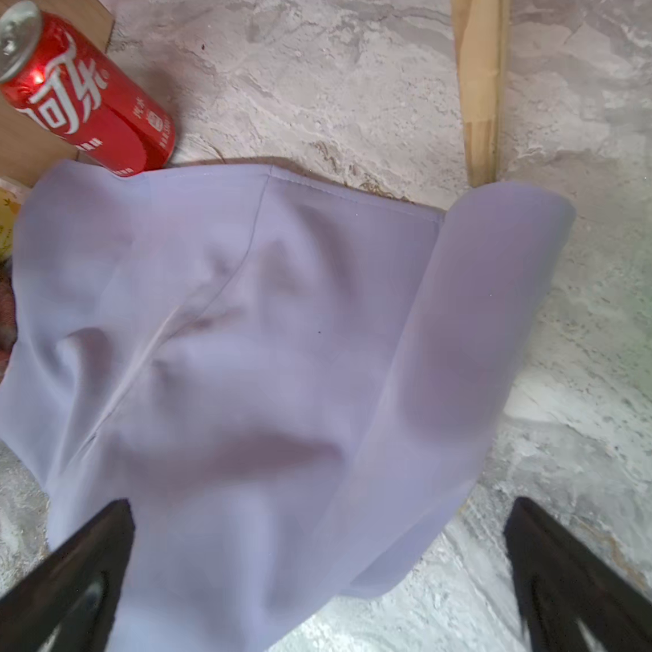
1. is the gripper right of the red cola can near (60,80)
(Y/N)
Y.
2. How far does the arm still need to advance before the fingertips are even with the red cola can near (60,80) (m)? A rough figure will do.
0.21 meters.
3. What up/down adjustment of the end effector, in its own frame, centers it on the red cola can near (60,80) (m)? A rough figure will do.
Up: 0.10 meters.
